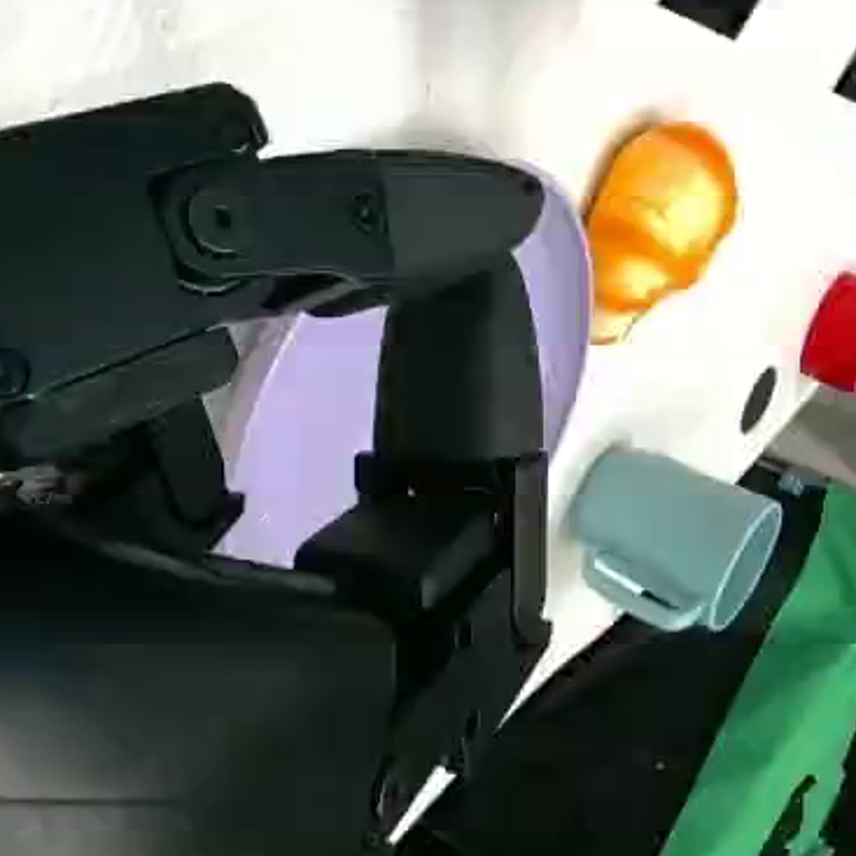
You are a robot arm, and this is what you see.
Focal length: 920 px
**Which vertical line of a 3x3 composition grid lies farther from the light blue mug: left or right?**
Left.

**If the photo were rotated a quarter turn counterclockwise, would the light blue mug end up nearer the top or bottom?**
Top.

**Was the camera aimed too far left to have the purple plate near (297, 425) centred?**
No.

